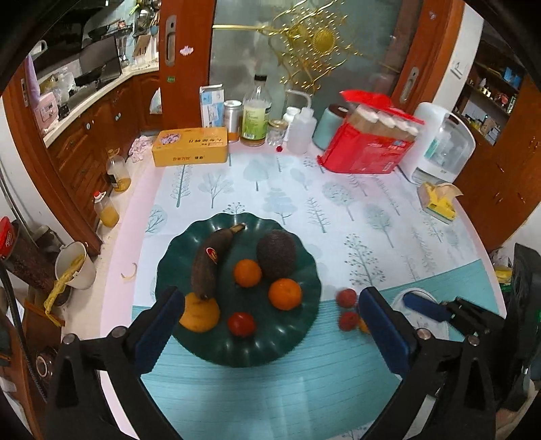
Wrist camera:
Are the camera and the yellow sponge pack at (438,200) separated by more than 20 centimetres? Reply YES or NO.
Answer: YES.
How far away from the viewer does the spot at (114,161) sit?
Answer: 111.7 centimetres.
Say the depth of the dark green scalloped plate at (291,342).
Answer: 24.4 centimetres.
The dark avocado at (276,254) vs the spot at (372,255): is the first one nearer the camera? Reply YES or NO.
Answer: YES.
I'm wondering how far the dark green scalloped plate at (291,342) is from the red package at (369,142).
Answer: 44.9 centimetres.
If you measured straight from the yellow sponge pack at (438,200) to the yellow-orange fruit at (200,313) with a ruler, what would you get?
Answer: 67.0 centimetres.
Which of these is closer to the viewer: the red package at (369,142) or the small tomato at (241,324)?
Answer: The small tomato.
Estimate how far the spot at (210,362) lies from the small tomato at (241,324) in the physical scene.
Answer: 6.6 centimetres.
